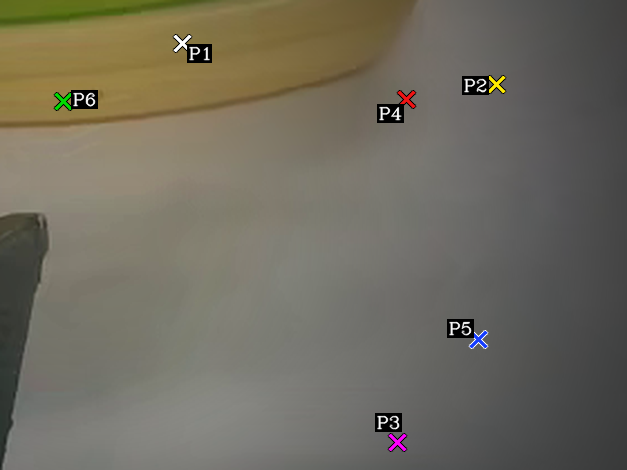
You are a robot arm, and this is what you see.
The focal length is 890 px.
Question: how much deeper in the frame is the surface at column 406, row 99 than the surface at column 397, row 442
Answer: 47 mm

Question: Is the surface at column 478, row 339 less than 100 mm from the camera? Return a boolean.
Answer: false

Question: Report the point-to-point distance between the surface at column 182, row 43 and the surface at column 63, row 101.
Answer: 32 mm

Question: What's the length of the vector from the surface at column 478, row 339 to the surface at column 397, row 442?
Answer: 27 mm

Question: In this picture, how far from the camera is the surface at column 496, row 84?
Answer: 209 mm

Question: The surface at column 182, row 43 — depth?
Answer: 174 mm

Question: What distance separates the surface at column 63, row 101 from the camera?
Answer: 187 mm

